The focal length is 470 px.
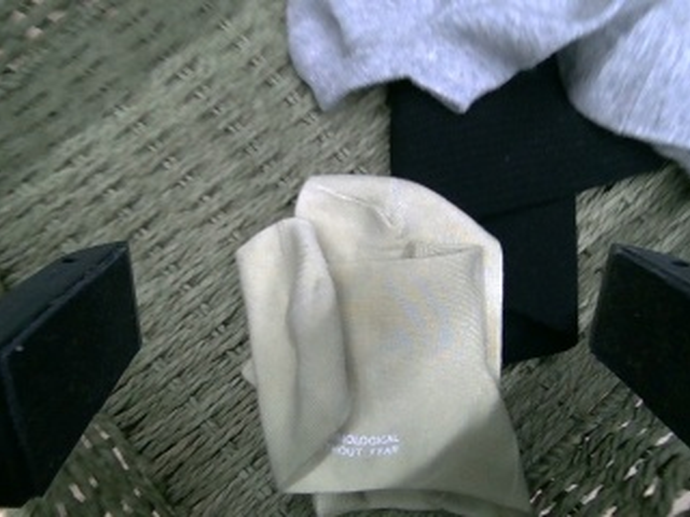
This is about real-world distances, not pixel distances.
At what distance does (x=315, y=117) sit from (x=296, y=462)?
12.9 cm

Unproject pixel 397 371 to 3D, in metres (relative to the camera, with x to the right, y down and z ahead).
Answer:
(0.018, 0.039, 0.160)

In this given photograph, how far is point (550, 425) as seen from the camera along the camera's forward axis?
17.9 centimetres

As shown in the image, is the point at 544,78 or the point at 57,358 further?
the point at 544,78

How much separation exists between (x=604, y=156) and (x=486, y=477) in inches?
4.76

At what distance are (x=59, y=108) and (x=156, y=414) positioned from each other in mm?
129

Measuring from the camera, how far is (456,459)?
15.4 cm

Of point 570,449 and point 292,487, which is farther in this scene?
point 570,449

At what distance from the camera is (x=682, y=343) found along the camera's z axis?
0.239ft

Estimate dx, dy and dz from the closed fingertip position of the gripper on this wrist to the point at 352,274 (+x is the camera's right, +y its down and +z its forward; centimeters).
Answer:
(-0.4, 0.4, 5.2)

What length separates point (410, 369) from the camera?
0.160 meters

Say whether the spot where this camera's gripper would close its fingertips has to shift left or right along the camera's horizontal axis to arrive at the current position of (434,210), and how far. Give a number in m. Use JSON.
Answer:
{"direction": "right", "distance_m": 0.024}

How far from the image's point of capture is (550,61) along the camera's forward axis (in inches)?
7.01

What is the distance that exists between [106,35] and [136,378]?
13.9cm

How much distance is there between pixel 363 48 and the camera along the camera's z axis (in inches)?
6.56

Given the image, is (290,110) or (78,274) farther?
(290,110)

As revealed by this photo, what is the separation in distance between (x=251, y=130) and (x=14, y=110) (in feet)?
0.319

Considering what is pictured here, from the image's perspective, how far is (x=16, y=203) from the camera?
182mm

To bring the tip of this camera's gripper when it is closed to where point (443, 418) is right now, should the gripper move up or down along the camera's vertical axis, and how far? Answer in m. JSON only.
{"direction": "down", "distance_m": 0.052}

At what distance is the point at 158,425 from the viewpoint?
7.00 inches

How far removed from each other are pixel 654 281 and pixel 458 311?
8.4 cm

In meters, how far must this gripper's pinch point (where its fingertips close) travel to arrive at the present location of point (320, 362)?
0.055

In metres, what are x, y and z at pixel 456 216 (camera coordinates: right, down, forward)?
(0.038, -0.014, 0.161)

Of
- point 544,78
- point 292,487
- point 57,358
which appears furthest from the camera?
point 544,78

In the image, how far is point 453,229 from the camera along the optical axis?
160 mm

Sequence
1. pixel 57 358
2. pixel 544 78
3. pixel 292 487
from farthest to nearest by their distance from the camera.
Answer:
pixel 544 78 → pixel 292 487 → pixel 57 358

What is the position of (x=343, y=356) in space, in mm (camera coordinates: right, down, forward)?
(0, 33, 156)
